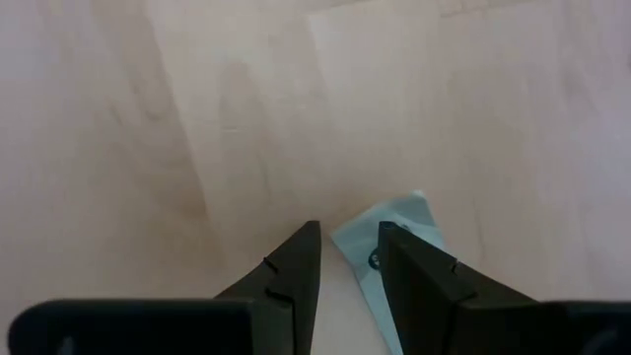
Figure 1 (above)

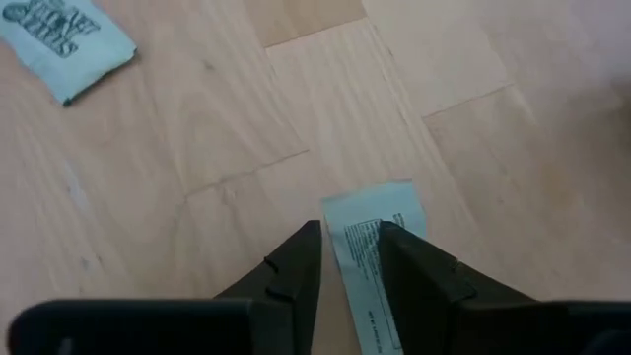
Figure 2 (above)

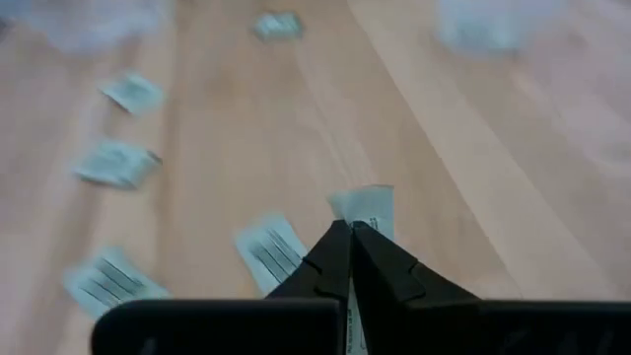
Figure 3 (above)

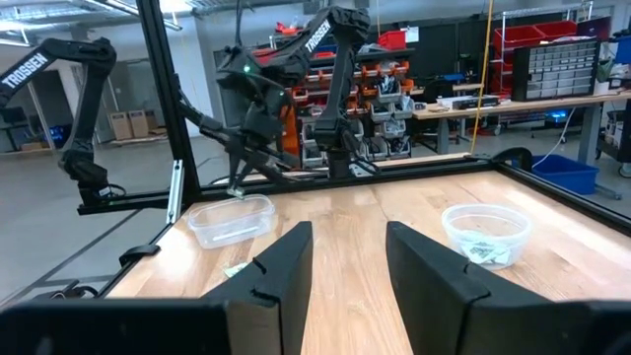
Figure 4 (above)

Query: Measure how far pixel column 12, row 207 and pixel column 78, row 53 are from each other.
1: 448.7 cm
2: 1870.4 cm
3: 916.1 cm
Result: 1
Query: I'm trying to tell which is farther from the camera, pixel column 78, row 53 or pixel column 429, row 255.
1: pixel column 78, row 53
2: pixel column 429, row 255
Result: 1
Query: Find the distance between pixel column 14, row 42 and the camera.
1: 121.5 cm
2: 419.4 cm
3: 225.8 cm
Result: 2
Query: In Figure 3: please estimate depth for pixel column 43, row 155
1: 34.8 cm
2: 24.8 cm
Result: 2
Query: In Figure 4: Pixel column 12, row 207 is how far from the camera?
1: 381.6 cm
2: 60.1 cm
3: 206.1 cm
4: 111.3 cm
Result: 1
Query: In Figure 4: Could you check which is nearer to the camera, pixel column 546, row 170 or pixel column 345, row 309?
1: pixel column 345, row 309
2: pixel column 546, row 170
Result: 1
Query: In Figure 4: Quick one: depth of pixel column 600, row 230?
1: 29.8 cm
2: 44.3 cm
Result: 2
